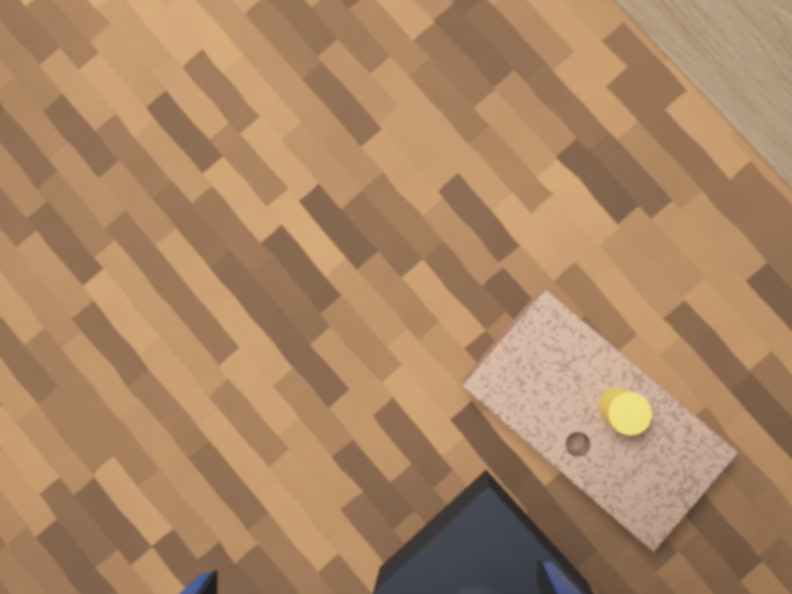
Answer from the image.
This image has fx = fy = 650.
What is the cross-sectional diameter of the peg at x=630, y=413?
Around 0.017 m.
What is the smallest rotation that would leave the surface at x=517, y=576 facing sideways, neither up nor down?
Around 90°.
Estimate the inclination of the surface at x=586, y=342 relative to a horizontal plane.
Around 0°.
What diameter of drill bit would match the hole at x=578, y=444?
Around 0.011 m.
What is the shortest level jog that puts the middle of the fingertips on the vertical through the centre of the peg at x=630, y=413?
Around 0.087 m.
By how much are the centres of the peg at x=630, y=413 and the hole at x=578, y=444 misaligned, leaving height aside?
Around 0.024 m.
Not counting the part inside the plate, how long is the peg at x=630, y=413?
Around 0.020 m.
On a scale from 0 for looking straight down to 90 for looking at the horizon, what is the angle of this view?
Around 5°.
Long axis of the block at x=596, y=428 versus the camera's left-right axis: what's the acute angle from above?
Around 41°.
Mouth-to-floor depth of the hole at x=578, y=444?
Around 0.014 m.
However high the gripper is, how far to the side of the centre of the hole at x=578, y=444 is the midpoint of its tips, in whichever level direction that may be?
Around 0.070 m.
